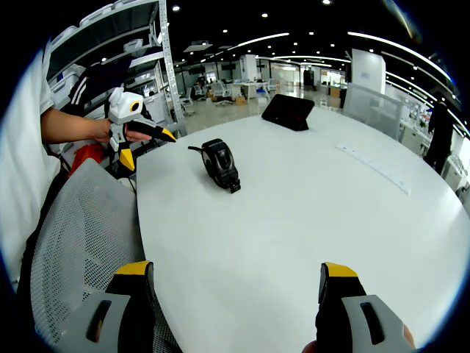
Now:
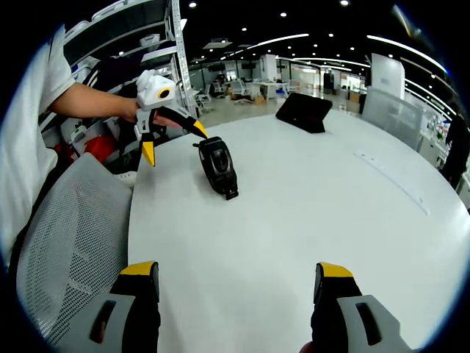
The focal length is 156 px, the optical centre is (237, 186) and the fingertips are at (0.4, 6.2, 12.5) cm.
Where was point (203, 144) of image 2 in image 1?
[207, 146]
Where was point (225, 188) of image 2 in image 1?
[229, 183]
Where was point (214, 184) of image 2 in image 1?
[218, 180]
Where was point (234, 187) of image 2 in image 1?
[237, 182]
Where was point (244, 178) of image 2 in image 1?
[243, 175]
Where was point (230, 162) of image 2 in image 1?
[232, 161]
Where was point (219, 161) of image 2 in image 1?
[224, 160]
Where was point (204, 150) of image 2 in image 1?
[209, 151]
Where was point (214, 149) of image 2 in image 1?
[218, 150]
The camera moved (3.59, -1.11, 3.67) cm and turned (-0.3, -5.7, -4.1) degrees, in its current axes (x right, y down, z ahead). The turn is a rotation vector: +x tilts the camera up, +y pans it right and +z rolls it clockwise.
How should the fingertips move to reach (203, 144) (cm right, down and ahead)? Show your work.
Same point in image 1: (207, 146)
Lens distortion: small
With the camera's turn undone = (207, 146) rotated by (0.3, 5.7, 4.1) degrees = (226, 144)
Disparity in x = 226 - 203 = 23 px
Pixels from centre = 226 - 237 = -11 px
Depth = (focal length × move right - pixels from centre × move ahead) / disparity = (156 × 3.59 - (-11) × 3.67) / 23 = (560.04 - (-40.37)) / 23 = 600.41 / 23 = 26.1 cm
Right of the camera ≈ -6.0 cm
Down from the camera ≈ -7.4 cm
From the fingertips = (right, down, depth) - fingertips = (-6.0, -7.4, 26.1) - (0.4, 6.2, 12.5) = (-6.4, -13.6, 13.6) cm
Between the fingers? no
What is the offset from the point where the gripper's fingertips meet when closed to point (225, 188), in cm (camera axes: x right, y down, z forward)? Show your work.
Same point in image 1: (229, 183)
Lens distortion: small
With the camera's turn undone = (229, 183) rotated by (0.3, 5.7, 4.1) degrees = (245, 182)
Disparity in x = 245 - 225 = 20 px
Pixels from centre = 245 - 237 = 8 px
Depth = (focal length × move right - pixels from centre × move ahead) / disparity = (156 × 3.59 - 8 × 3.67) / 20 = (560.04 - 29.36) / 20 = 530.68 / 20 = 26.5 cm
Right of the camera = (x - centre x) × depth / focal length = (225 - 237) × 26.5 / 156 = -2.0 cm
Down from the camera = (y - centre y) × depth / focal length = (188 - 186) × 26.5 / 156 = 0.3 cm
From the fingertips = (right, down, depth) - fingertips = (-2.0, 0.3, 26.5) - (0.4, 6.2, 12.5) = (-2.4, -5.9, 14.0) cm
Between the fingers? no
